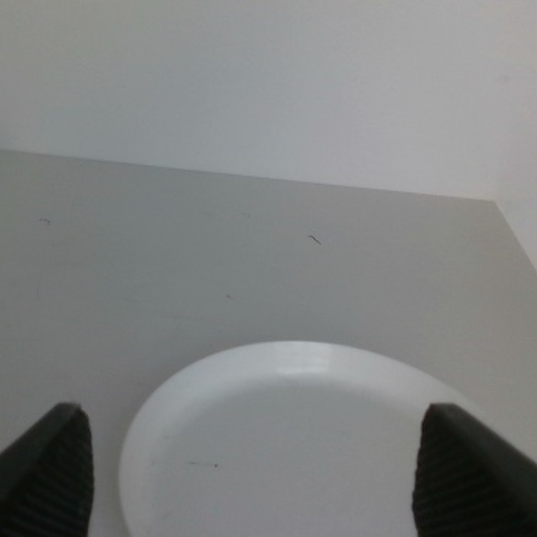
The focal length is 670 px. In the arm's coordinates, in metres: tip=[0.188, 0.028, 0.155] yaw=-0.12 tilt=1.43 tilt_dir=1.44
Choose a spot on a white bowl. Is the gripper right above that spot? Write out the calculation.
White bowl: at (299, 425)
Where the gripper would land: below the image
Offset right in the image ≈ 0.044 m
Offset up in the image ≈ 0.186 m
Image right, in the arm's axes = (cos(yaw), sin(yaw)) = (cos(-0.12), sin(-0.12)) = (0.993, -0.120)
Image up, in the arm's axes = (-sin(yaw), cos(yaw)) = (0.120, 0.993)
Move = offset right × image right + offset up × image up = 0.044 × (0.993, -0.120) + 0.186 × (0.120, 0.993) = (0.066, 0.179) m
New position = tip + move = (0.188, 0.028) + (0.066, 0.179) = (0.254, 0.207) m
Distance to move = √(0.066² + 0.179²) = 0.191 m
Lined up (within 0.02 m)? 0.191 ≥ 0.02, so no
